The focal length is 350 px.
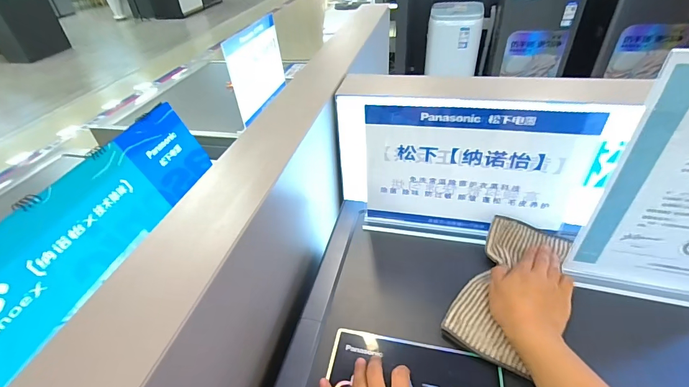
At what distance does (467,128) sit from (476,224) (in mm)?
177

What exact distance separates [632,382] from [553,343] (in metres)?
0.23

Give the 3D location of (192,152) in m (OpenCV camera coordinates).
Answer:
(-0.323, -0.086, 0.738)

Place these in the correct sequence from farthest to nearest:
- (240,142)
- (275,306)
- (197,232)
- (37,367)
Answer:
(240,142) → (275,306) → (197,232) → (37,367)

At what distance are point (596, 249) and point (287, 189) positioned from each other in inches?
16.41

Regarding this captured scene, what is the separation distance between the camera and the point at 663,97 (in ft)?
1.14

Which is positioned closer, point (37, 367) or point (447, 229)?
point (37, 367)

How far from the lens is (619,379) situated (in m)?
0.50

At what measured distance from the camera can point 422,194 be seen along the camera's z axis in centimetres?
56.1

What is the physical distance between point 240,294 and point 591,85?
665 mm

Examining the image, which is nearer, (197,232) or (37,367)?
(37,367)

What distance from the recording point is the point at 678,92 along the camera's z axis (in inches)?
13.47

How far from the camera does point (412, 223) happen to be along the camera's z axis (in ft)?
1.98

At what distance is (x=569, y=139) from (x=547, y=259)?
0.553ft

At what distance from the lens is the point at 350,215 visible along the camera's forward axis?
628 mm

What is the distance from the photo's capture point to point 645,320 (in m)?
0.51

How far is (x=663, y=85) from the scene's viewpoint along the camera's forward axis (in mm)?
342

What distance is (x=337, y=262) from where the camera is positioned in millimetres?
556

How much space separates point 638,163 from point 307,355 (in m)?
0.43

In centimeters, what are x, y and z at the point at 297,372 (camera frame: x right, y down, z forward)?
(-5.6, 21.4, 41.6)

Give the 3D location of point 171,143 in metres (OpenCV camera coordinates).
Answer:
(-0.345, -0.099, 0.687)

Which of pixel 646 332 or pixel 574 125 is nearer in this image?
pixel 574 125

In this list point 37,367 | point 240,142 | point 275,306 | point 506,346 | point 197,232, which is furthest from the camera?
point 240,142
